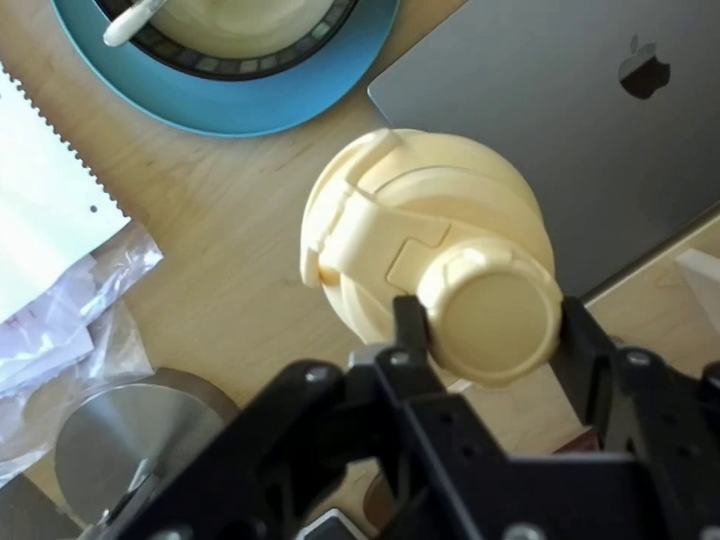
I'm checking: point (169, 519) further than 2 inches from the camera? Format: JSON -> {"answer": true}
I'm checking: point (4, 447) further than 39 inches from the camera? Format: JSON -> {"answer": false}
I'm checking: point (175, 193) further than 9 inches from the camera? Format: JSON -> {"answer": true}
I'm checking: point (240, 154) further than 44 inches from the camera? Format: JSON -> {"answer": false}
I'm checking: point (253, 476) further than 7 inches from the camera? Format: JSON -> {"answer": false}
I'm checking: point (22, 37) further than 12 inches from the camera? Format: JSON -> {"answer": true}
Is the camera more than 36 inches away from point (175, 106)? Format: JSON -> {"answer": false}
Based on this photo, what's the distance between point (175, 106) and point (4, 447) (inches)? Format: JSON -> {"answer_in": 13.3}
